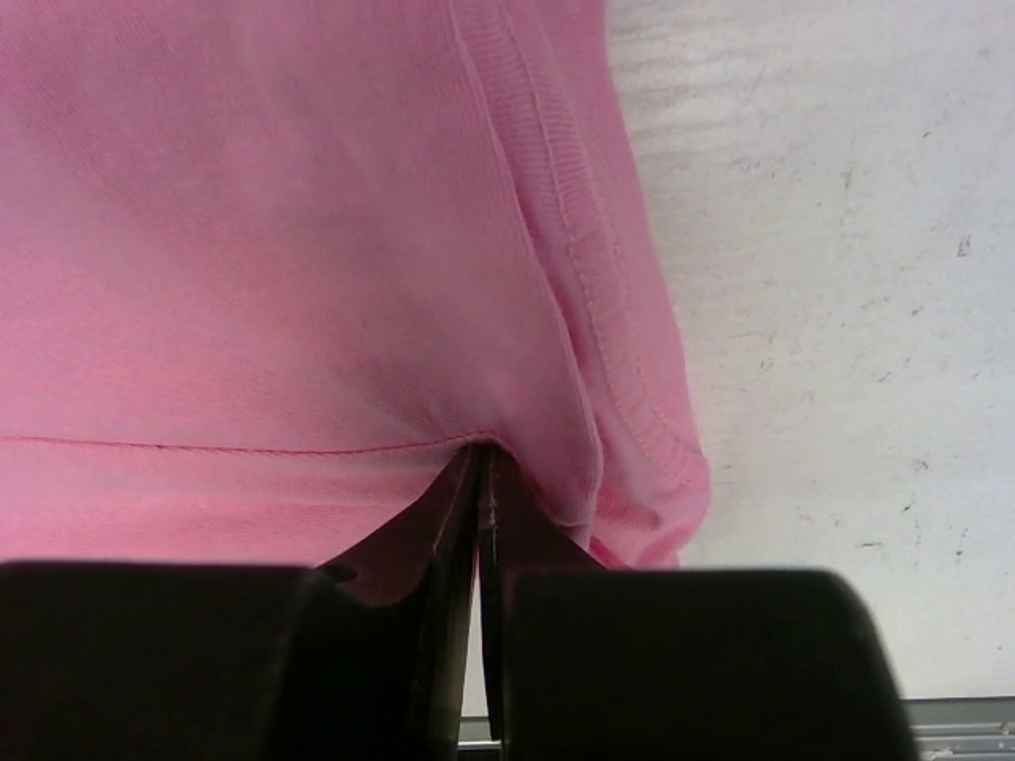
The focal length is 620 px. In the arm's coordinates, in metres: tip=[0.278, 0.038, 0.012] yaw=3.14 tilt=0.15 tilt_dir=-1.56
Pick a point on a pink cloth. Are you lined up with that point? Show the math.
Pink cloth: at (325, 244)
Spot straight below the gripper: (481, 459)
Gap right in the picture ~ -0.028 m
Gap up in the picture ~ 0.055 m
Picture right, in the arm's axes = (cos(yaw), sin(yaw)) = (cos(3.14), sin(3.14)) = (-1.000, 0.002)
Picture up, in the arm's axes = (-sin(yaw), cos(yaw)) = (-0.002, -1.000)
Move = gap right * picture right + gap up * picture up = -0.028 * (-1.000, 0.002) + 0.055 * (-0.002, -1.000) = (0.028, -0.055) m
Goal = tip + move = (0.278, 0.038) + (0.028, -0.055) = (0.306, -0.017) m
Length of the move = sqrt(0.028**2 + (-0.055)**2) = 0.062 m
Lined up (within 0.02 m)? 0.062 >= 0.02, so no
